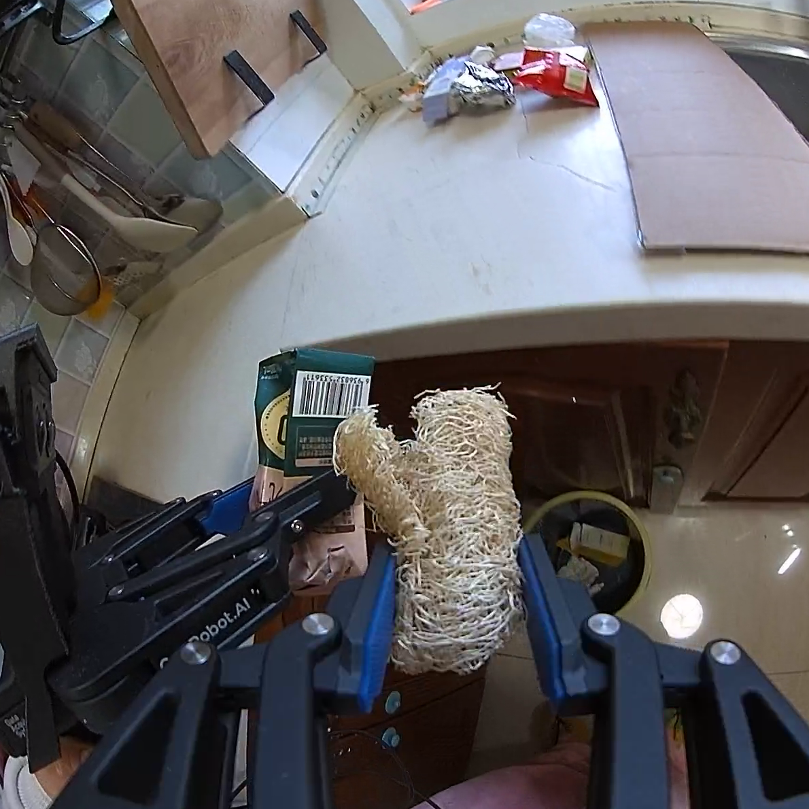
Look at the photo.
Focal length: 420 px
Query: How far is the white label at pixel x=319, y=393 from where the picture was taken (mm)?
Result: The white label at pixel x=319, y=393 sits about 165 mm away.
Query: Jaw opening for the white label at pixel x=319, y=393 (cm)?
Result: Looks like 1.8 cm.
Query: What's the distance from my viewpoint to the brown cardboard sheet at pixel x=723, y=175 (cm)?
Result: That's 19.7 cm.
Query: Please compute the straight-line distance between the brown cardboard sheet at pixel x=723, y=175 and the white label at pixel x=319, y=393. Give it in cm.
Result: Estimated: 28.6 cm.
